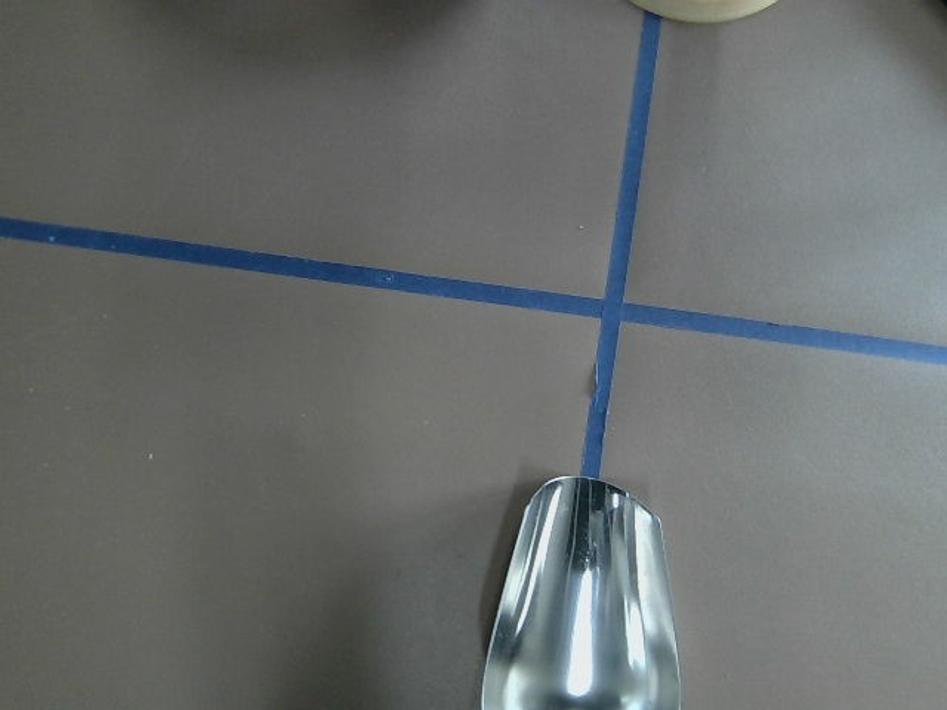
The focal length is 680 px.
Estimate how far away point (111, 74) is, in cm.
34.5
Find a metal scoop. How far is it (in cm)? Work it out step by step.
Location: (583, 629)
Opposite edges: (503, 593), (669, 593)
Size in the image = 669 - 503 = 166 px
Physical size: about 8.5 cm
Depth = focal length * physical size / size in the image = 680 * 8.5 / 166 = 34.8 cm
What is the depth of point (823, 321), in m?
0.37
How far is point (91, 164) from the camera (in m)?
0.34
